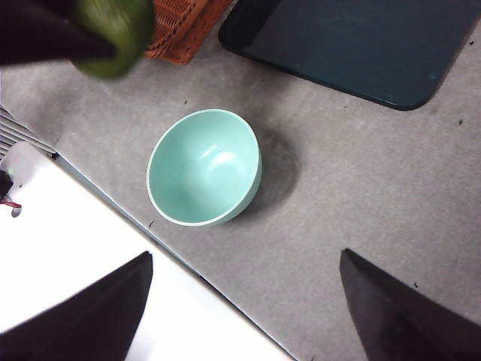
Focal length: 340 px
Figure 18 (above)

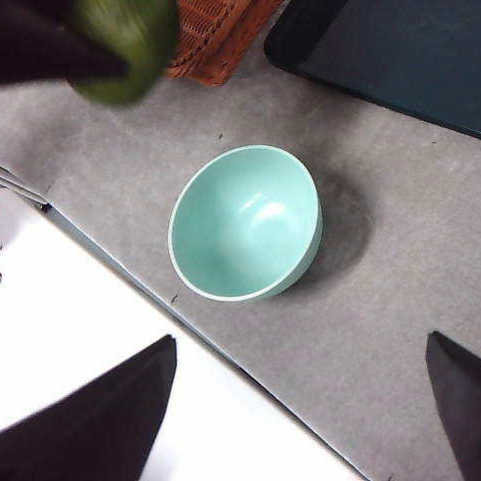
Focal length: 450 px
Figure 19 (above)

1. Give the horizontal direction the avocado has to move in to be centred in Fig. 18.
right
